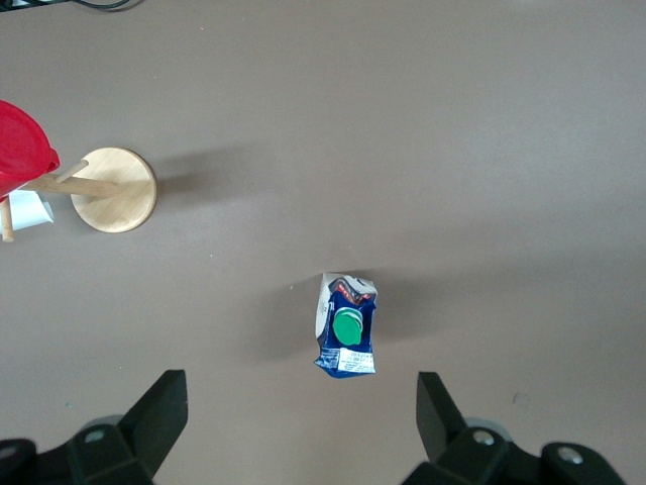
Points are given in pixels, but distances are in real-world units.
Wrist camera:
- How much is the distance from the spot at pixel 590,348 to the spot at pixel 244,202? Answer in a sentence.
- The spot at pixel 590,348 and the spot at pixel 244,202 sit about 57.1 centimeters from each other.
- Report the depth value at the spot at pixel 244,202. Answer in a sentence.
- The spot at pixel 244,202 lies at roughly 58.2 centimeters from the camera.
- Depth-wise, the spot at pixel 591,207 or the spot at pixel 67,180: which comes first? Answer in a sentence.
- Of the spot at pixel 591,207 and the spot at pixel 67,180, the shallower in depth is the spot at pixel 67,180.
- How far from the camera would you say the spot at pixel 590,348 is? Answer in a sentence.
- The spot at pixel 590,348 sits 59.3 centimeters from the camera.
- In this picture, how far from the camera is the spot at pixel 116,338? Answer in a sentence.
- The depth of the spot at pixel 116,338 is 60.2 centimeters.
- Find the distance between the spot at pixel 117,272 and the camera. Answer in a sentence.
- In camera coordinates, the spot at pixel 117,272 has a depth of 59.3 centimeters.
